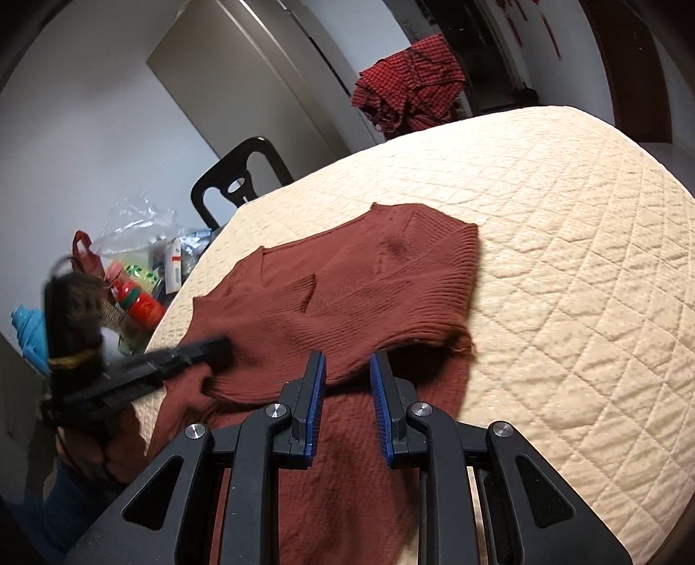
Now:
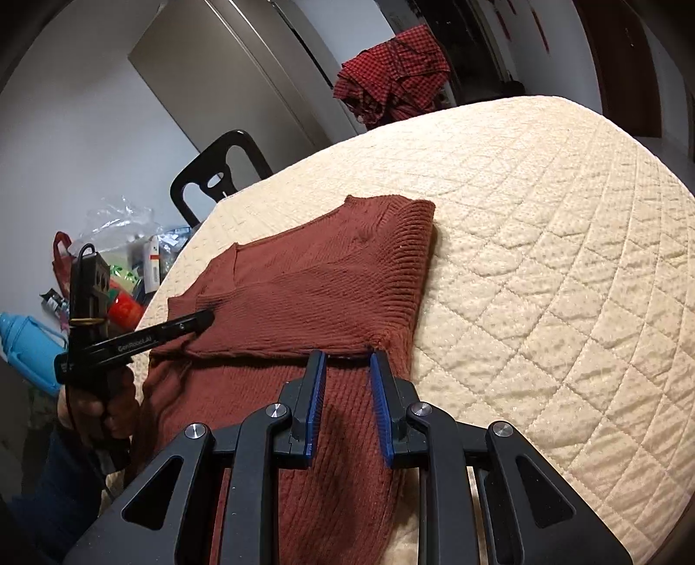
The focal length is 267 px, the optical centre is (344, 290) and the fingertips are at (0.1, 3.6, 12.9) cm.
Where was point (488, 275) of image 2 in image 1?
[503, 276]
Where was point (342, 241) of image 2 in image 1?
[369, 245]
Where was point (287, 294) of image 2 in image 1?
[317, 292]
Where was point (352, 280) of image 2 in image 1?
[380, 284]
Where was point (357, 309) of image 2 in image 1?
[384, 312]
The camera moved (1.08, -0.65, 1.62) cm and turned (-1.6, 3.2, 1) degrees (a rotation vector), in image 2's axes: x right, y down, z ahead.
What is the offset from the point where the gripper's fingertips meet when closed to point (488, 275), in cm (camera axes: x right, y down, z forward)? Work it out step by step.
Match in image 1: (503, 276)
Lens distortion: too large to triangulate
Depth ~ 15.1 cm
Right of the camera ~ 9.1 cm
Down from the camera ~ -1.0 cm
Offset = (right, down, depth) - fingertips = (9.1, -1.0, 15.1) - (0.1, 3.6, 12.9) = (9.0, -4.6, 2.2) cm
Is that point where the fingertips would close? no
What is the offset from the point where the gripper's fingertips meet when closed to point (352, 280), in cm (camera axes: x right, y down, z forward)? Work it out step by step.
Match in image 1: (380, 284)
Lens distortion: small
With the camera's turn undone = (380, 284) rotated by (1.6, -3.2, -1) degrees = (365, 276)
Shift in x = 365 - 352 = 13 px
Pixels from centre = 365 - 344 = 21 px
Depth = (focal length * move right - pixels from centre * move ahead) / shift = (267 * 1.08 - 21 * 1.62) / 13 = (288.36 - 34.02) / 13 = 254.34 / 13 = 19.6 cm
Right of the camera = (x - centre x) * depth / focal length = (352 - 344) * 19.6 / 267 = 0.6 cm
Down from the camera = (y - centre y) * depth / focal length = (280 - 290) * 19.6 / 267 = -0.7 cm
Offset = (right, down, depth) - fingertips = (0.6, -0.7, 19.6) - (0.1, 3.6, 12.9) = (0.5, -4.3, 6.7) cm
Is that point where the fingertips would close? no
